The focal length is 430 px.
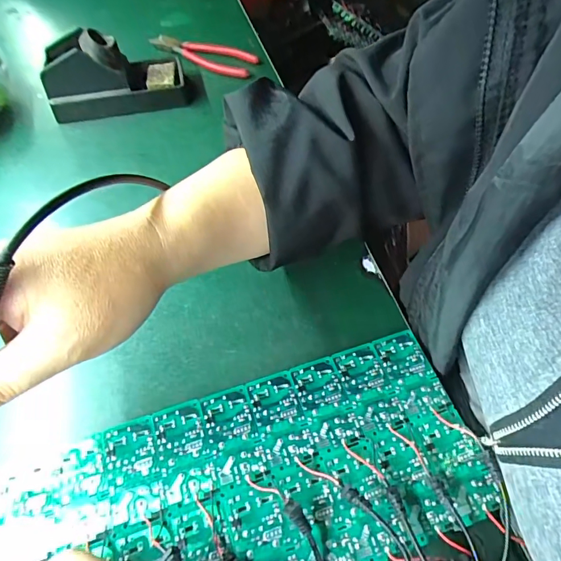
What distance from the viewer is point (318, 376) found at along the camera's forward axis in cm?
30.9

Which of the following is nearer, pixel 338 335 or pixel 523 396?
pixel 523 396

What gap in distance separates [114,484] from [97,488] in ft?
0.033

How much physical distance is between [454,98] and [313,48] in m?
1.023

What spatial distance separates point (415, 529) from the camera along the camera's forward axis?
257mm

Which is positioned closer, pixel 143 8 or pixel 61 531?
pixel 61 531

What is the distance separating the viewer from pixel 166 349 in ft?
1.124

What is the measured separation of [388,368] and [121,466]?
0.193 metres

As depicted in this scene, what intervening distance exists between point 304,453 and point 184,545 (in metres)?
0.089

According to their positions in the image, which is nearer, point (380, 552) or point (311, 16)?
point (380, 552)

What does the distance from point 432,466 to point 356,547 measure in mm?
69

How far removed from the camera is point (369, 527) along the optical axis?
256mm

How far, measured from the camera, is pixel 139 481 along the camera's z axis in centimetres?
27.2

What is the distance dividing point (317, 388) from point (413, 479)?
0.083m

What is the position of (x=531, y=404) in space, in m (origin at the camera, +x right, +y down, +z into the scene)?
(0.128, 0.063, 0.218)

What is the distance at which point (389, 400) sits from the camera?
0.978ft

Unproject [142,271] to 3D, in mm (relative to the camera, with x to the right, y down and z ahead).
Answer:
(-70, -4, 218)

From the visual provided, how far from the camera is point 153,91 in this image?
50.0 centimetres

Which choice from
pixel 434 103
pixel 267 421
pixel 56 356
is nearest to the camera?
pixel 56 356

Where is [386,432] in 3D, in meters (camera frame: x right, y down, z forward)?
(0.071, 0.102, 0.286)

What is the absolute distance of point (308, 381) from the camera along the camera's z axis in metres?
0.307

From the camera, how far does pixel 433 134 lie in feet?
0.859

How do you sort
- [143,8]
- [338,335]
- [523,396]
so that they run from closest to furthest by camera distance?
1. [523,396]
2. [338,335]
3. [143,8]
